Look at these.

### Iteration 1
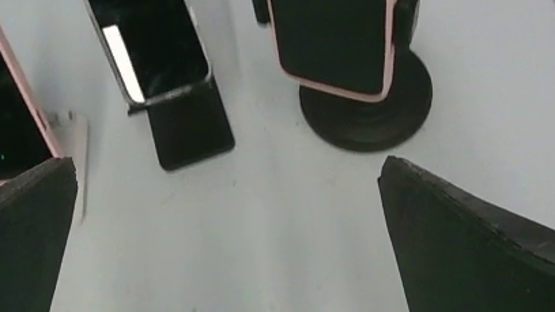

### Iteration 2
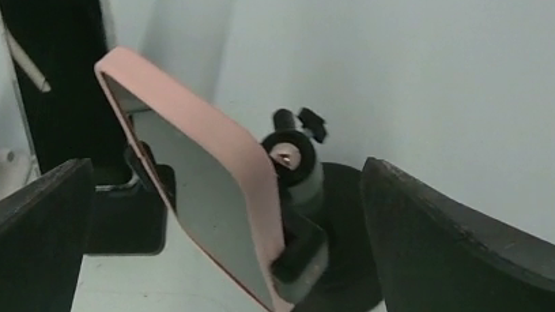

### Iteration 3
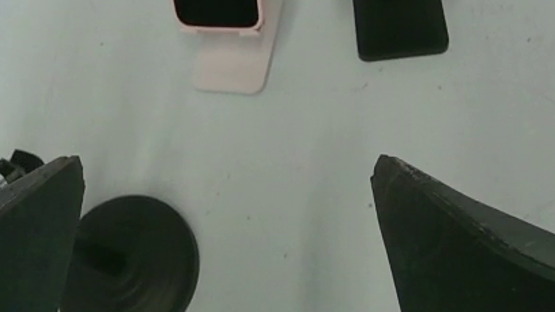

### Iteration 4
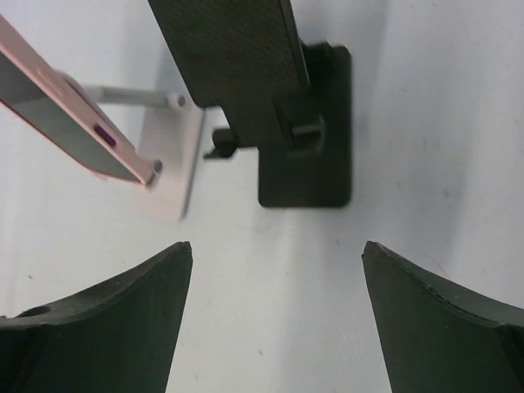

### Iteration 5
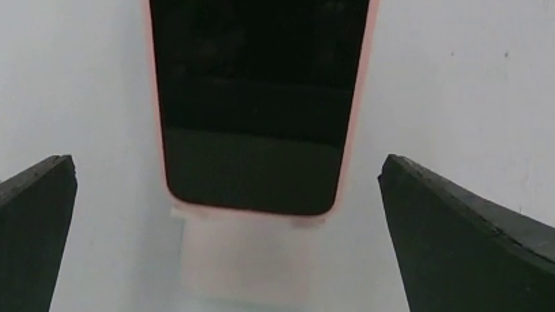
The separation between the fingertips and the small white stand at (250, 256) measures 128 mm.
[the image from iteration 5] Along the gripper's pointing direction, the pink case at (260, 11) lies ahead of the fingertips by 52 mm.
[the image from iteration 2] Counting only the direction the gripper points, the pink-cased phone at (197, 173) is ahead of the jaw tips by 13 mm.
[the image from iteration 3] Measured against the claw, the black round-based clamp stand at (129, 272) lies left.
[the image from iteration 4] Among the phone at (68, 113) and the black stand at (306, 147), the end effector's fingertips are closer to the black stand.
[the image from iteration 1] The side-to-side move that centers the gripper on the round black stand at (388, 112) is 133 mm right.
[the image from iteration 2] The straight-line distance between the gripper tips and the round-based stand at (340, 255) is 243 mm.
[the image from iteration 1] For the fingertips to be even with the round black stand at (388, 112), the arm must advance 197 mm.
